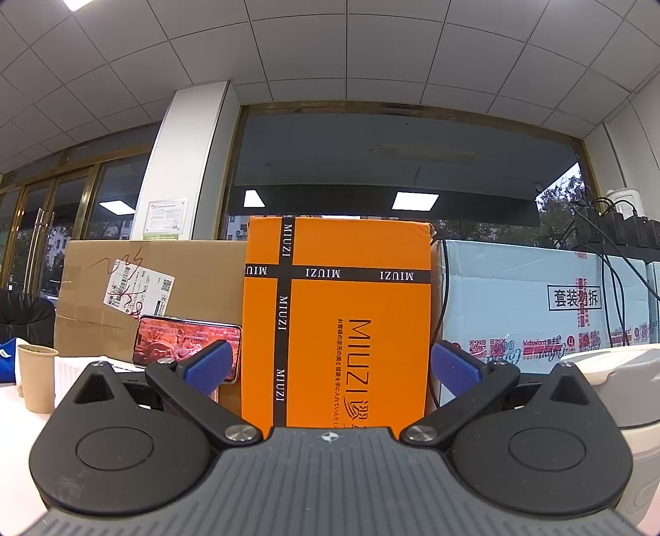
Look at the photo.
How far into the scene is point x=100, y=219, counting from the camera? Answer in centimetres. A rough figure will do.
252
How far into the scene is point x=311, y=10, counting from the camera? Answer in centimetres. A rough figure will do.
143
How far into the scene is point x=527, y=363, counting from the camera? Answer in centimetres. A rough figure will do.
34
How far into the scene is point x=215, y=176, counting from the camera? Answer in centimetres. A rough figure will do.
209
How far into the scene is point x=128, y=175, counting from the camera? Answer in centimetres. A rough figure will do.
266
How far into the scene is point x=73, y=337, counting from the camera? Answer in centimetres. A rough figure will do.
40
